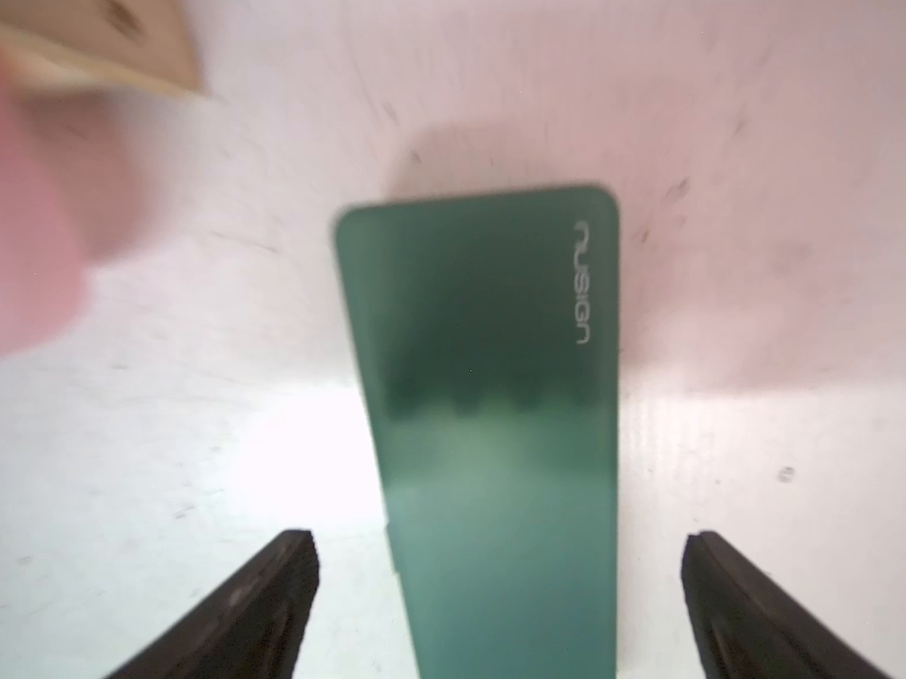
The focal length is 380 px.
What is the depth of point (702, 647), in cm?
8.9
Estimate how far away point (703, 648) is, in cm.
8.9
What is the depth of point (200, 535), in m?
0.143
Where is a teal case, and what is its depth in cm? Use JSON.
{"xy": [480, 282], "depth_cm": 9.1}
